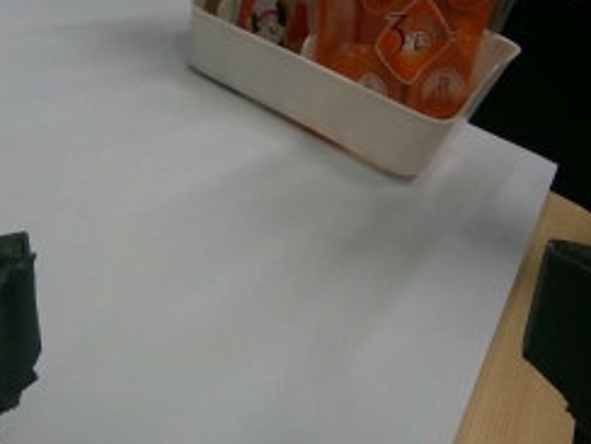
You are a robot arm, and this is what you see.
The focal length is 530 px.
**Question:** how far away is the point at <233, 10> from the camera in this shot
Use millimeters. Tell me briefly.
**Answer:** The estimated depth of the point at <233, 10> from the camera is 407 millimeters.

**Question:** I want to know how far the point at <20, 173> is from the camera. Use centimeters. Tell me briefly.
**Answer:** From the viewpoint of this photo, the point at <20, 173> is 25.8 centimeters away.

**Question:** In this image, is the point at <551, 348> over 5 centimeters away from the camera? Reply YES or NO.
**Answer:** YES

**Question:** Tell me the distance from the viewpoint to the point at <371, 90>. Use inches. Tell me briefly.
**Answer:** The point at <371, 90> lies at roughly 14.5 inches from the camera.

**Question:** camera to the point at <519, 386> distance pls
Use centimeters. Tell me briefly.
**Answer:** The camera sees the point at <519, 386> at a depth of 26.7 centimeters.

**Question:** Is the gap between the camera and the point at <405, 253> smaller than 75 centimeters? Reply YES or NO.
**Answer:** YES

